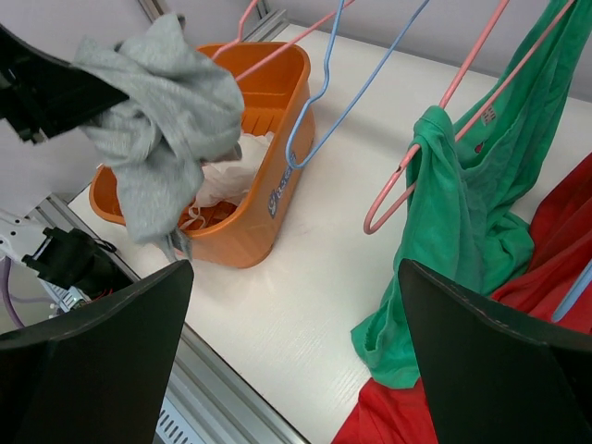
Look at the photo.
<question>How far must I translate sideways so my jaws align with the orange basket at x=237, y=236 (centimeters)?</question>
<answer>Roughly 8.0 cm to the left.</answer>
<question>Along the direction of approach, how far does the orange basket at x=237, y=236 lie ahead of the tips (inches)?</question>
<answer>Around 8.6 in forward.</answer>
